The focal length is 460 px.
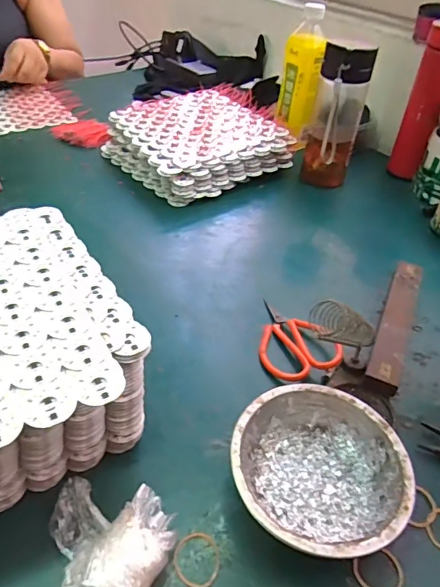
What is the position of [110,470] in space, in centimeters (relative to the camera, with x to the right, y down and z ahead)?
(-8.4, 13.6, 35.5)

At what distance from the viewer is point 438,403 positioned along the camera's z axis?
1.399 ft

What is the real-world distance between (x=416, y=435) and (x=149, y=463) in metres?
0.226

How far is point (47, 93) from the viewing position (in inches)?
34.99

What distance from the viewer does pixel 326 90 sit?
2.006 feet

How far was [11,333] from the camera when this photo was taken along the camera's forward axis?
1.015 feet

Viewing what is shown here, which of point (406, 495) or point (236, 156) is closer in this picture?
point (406, 495)

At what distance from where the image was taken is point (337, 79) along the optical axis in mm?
589

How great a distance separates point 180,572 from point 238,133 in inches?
22.81

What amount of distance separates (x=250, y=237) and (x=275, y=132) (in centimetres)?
20.1

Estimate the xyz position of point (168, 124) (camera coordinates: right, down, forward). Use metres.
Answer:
(-0.079, -0.259, 0.706)

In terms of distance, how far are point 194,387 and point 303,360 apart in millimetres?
106

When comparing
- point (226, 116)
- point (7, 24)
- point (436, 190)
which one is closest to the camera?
point (436, 190)

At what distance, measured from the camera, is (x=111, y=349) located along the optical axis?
317 mm

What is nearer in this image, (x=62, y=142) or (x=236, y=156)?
(x=236, y=156)

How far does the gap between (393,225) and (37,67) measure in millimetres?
689

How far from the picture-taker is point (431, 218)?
0.636m

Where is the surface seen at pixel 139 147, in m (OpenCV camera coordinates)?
(-0.117, -0.212, 0.668)

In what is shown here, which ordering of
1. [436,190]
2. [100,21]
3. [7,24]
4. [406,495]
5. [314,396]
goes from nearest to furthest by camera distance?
[406,495], [314,396], [436,190], [7,24], [100,21]

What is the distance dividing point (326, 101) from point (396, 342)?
13.75 inches

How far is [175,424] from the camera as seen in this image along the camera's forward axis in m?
0.393

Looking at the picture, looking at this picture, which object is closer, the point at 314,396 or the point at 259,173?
the point at 314,396

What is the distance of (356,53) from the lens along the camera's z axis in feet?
1.883
